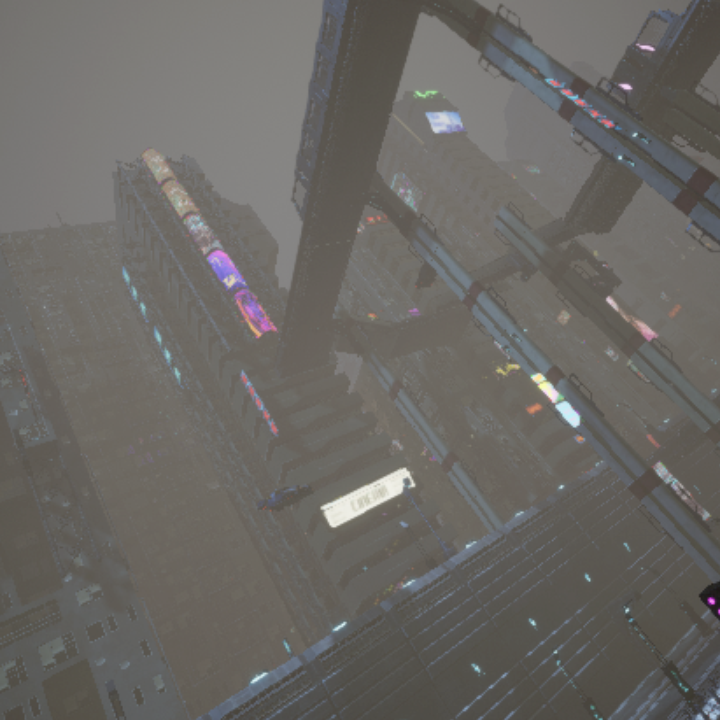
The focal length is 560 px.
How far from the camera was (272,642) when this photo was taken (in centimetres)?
7234

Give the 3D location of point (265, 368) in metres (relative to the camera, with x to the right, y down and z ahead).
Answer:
(-10.27, 1.00, 64.27)

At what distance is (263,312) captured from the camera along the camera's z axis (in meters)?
69.2

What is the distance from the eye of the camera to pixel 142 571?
76000 mm

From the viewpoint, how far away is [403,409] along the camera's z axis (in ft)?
179

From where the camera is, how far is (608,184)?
145 feet

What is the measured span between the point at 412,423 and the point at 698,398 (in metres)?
24.7

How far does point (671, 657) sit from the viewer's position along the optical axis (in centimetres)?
3767

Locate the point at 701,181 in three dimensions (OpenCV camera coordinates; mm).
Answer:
(17121, -8918, 26540)

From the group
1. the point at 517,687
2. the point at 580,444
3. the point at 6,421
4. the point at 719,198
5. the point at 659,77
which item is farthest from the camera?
the point at 580,444

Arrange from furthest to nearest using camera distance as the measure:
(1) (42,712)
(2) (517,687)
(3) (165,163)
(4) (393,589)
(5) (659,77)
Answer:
1. (3) (165,163)
2. (4) (393,589)
3. (1) (42,712)
4. (5) (659,77)
5. (2) (517,687)

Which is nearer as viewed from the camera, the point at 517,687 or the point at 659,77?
the point at 517,687

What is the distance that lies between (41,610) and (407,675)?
30.5m

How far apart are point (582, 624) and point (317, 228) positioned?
37.5m

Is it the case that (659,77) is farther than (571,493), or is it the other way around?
(571,493)

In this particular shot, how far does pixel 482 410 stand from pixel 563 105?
133 ft

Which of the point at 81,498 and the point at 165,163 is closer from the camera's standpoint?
the point at 81,498

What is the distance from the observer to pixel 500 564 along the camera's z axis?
41.2 metres

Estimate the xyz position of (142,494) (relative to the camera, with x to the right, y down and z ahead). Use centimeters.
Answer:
(-2927, 1852, 7988)

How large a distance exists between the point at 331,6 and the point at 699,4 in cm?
2406

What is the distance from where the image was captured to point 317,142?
141 feet

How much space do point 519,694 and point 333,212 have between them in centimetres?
3844

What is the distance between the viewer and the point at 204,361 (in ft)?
226
